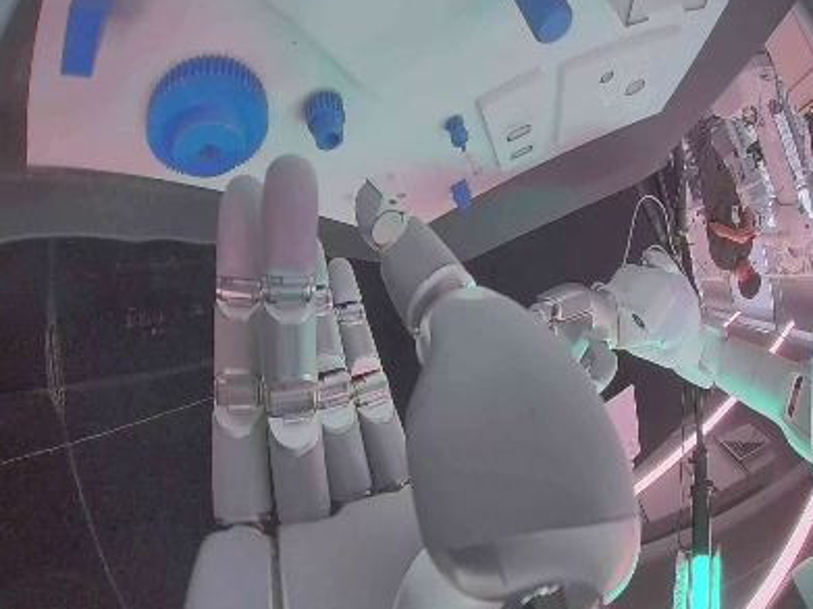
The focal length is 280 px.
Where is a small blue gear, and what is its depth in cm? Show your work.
Position in the image: (325, 117)
Endpoints: (324, 90), (324, 150)
Apparent span = 150 - 90 = 60 px
True span ≈ 2.8 cm
Depth = focal length · true span / apparent span = 280 · 2.8 / 60 = 13.1 cm
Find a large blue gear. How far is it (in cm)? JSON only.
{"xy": [204, 113], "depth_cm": 8.8}
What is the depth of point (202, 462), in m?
0.49
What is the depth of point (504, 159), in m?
0.26
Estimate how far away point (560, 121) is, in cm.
21.8
